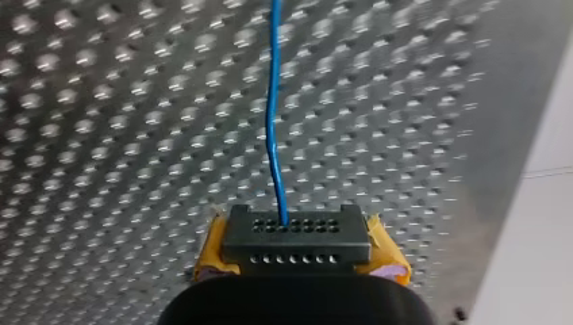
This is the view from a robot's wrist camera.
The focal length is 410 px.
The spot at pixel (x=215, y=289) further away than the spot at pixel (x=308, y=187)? no
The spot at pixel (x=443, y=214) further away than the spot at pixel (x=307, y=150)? yes
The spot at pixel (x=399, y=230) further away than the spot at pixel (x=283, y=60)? yes
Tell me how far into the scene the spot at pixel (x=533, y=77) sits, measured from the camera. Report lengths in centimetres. 23.3 centimetres
